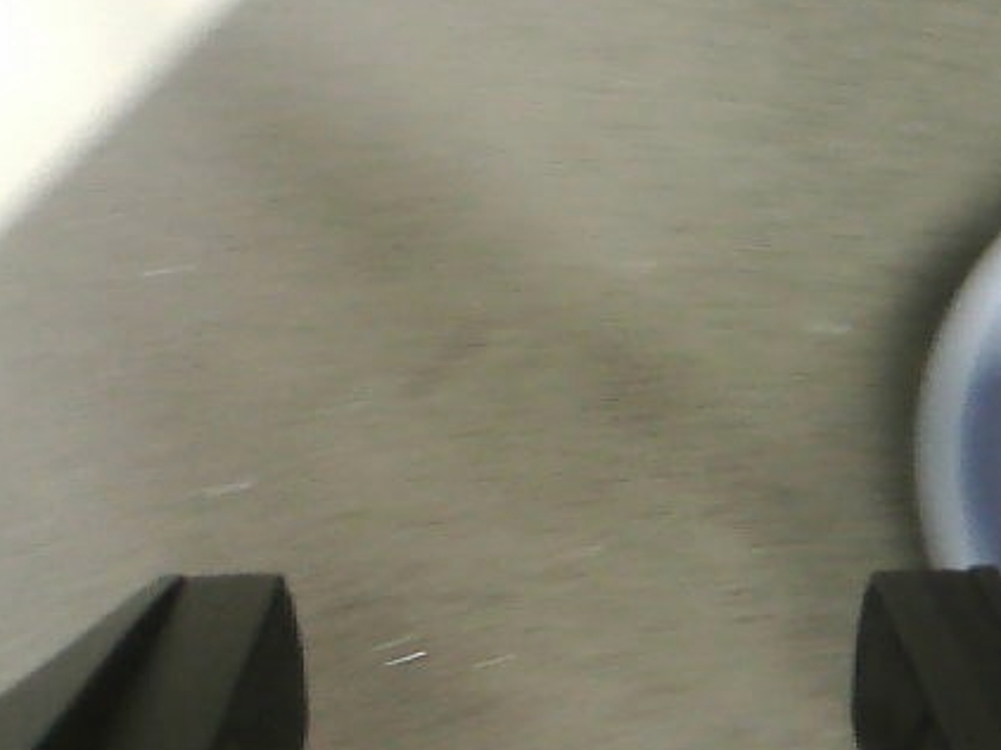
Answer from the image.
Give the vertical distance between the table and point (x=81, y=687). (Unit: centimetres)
28.8 centimeters.
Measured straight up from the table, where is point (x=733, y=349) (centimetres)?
0.0 centimeters.
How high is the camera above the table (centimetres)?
37.0 centimeters.
